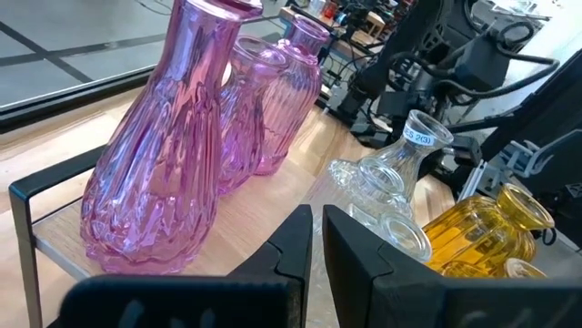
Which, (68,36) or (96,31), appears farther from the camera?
(96,31)

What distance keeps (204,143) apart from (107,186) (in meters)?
0.049

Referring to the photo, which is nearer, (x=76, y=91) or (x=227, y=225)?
(x=227, y=225)

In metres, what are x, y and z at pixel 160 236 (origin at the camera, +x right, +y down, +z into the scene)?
(-0.065, 0.034, 0.144)

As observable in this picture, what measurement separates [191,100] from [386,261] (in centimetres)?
9.4

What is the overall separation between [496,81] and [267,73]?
0.316 m

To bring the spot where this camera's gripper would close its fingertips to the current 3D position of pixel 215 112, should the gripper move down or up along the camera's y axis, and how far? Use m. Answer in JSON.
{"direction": "up", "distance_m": 0.043}

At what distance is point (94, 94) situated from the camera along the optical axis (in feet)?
1.486

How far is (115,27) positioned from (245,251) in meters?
2.932

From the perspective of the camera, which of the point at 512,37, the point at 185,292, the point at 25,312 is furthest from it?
the point at 512,37

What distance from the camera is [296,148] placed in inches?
24.26

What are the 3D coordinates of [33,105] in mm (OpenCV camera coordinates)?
(-339, -80, 381)

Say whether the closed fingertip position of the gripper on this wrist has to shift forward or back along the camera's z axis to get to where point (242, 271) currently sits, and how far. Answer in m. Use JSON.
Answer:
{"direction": "back", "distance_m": 0.051}

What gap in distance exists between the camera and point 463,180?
2.648ft

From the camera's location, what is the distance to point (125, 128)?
127 millimetres

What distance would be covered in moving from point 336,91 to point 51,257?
81.8 centimetres

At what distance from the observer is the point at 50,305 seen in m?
0.205

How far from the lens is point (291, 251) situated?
0.069 meters

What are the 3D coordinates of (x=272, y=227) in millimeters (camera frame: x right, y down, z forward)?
(-16, 47, 227)

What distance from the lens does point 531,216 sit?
183 mm

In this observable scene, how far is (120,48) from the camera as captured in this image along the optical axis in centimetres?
223.5

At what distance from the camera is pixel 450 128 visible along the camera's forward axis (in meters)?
0.766

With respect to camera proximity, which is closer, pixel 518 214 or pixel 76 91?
pixel 518 214

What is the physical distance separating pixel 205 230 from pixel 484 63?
37.5 centimetres

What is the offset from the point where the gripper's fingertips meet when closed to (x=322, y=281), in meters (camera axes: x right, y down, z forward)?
(0.006, 0.042, 0.047)

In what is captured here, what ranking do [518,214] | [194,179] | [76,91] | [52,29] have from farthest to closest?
1. [52,29]
2. [76,91]
3. [518,214]
4. [194,179]

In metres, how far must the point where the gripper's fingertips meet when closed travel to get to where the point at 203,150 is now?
0.063
